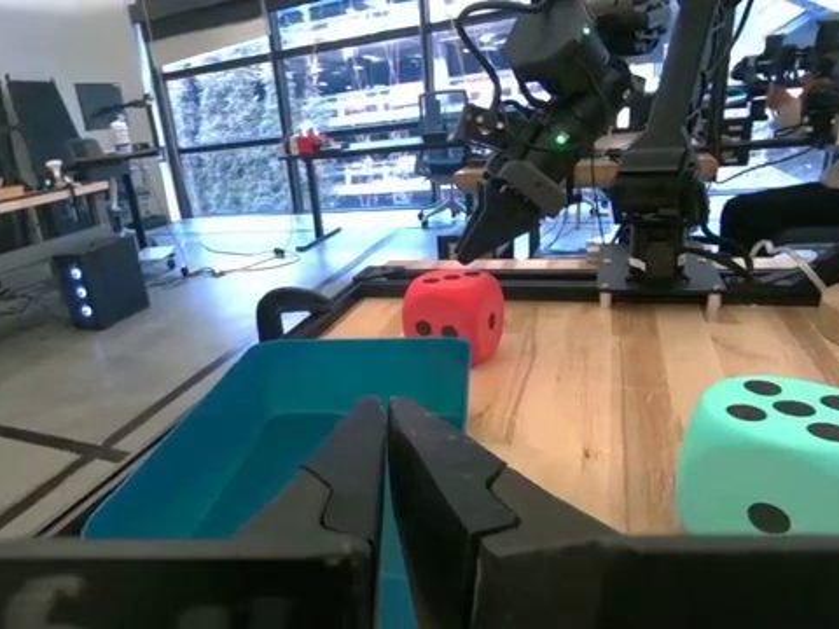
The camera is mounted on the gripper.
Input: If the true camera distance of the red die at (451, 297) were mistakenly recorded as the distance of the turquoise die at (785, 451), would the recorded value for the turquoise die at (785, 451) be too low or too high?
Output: too high
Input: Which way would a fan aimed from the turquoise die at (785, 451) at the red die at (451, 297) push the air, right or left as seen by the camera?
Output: left
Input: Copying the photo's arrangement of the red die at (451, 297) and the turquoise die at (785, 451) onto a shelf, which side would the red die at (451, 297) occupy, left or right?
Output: left
